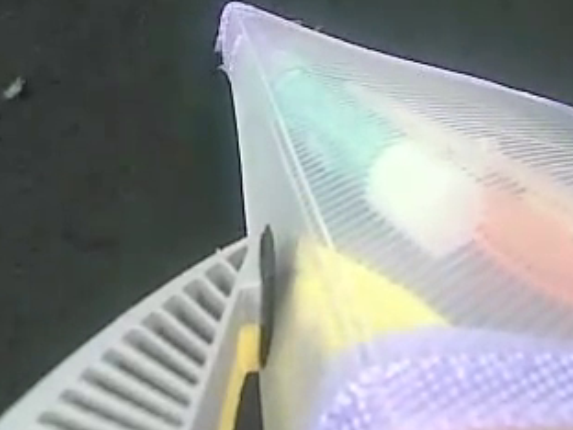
Query: Measure pixel column 118, row 122 to pixel column 296, row 17, straight line. [mm]
Result: I'd say 72 millimetres.
Query: Is the distance from the camera to pixel column 146, row 416 smaller than the distance from the camera to pixel column 142, row 94? Return a boolean.
Result: True
Query: For this image, is pixel column 296, row 17 less than 400 millimetres away from the camera? Return a boolean.
Result: True
